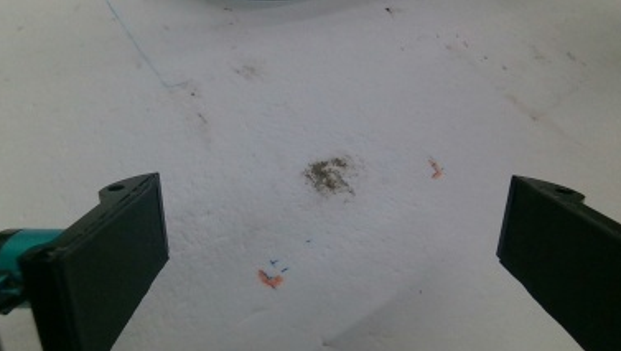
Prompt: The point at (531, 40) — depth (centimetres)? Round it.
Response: around 28 cm

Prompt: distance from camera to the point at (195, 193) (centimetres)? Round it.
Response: around 14 cm

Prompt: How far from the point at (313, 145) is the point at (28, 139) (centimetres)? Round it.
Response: around 12 cm

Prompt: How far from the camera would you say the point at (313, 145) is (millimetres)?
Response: around 172 mm

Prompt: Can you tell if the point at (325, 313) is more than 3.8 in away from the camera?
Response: yes

